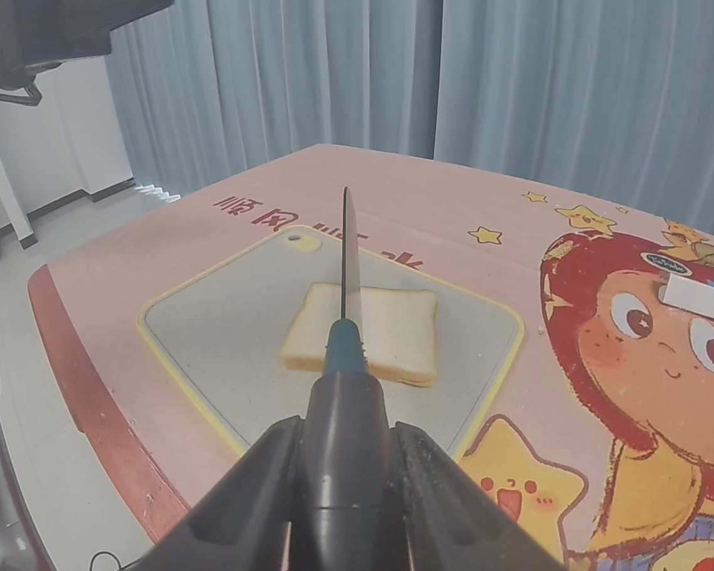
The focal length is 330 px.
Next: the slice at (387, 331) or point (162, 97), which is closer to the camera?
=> Pretty sure it's the slice at (387, 331).
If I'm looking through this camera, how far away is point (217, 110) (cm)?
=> About 153.7 centimeters.
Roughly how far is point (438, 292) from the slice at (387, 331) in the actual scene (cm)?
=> That's roughly 7.0 centimeters.
